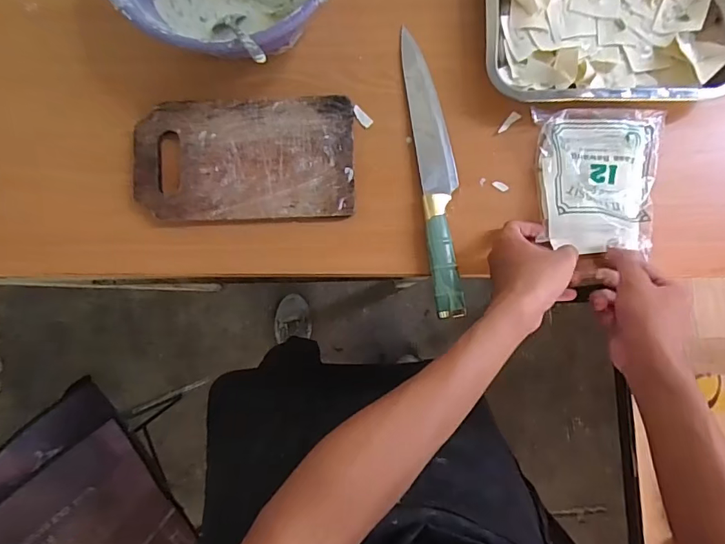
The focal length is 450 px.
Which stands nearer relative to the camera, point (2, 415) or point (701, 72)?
point (701, 72)

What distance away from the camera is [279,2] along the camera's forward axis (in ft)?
1.607

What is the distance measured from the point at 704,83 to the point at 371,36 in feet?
1.161

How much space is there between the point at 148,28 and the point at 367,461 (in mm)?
438

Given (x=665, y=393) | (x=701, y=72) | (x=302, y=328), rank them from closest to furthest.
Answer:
(x=665, y=393) < (x=701, y=72) < (x=302, y=328)

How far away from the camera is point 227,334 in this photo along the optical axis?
132.3 centimetres

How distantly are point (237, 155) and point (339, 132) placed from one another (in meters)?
0.114

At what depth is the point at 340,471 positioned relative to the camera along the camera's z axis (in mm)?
287

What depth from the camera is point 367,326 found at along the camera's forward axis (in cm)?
135.8

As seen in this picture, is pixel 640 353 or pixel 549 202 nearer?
pixel 640 353

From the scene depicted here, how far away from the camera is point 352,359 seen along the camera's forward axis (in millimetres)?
1357

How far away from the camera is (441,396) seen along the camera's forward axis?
32.6 cm

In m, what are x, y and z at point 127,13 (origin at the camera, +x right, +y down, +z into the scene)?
(-0.225, -0.247, 0.439)

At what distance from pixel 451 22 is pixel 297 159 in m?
0.233

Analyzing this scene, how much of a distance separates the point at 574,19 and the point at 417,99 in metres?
0.192

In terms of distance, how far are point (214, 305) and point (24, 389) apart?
0.600 meters

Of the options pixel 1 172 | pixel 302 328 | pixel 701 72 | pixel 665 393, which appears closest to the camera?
pixel 665 393

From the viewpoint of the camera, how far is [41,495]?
906mm

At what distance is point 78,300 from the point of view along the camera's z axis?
4.655ft

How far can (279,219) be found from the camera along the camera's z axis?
50.2cm

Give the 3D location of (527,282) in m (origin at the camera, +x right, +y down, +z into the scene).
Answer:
(0.137, 0.009, 0.376)

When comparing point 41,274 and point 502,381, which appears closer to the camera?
point 41,274

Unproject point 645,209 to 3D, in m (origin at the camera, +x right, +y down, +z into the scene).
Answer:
(0.291, -0.065, 0.462)
